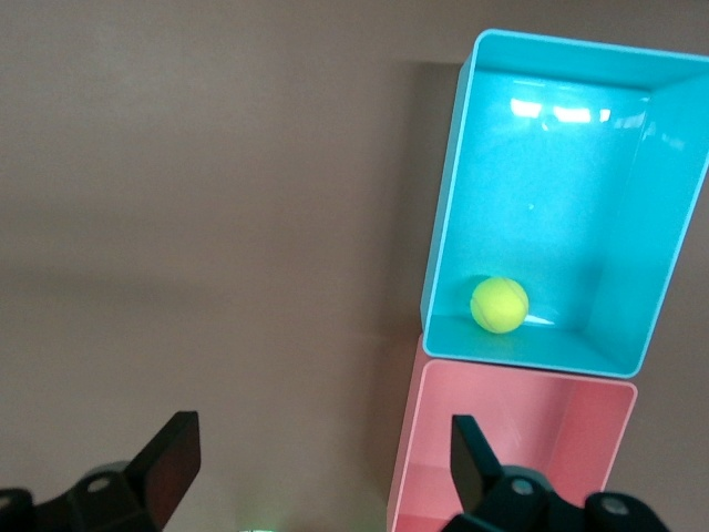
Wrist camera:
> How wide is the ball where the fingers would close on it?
6.5 cm
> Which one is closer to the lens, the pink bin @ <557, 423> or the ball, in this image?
the ball
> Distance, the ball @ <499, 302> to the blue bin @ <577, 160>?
19.3 cm
